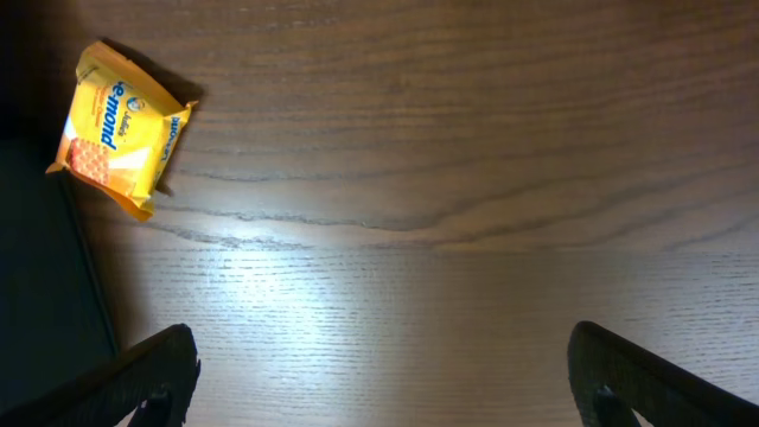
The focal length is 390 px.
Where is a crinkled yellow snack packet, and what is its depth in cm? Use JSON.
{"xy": [127, 119], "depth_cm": 20.1}
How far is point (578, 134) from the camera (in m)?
0.219
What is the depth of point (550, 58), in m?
0.206
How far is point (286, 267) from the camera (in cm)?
25.6
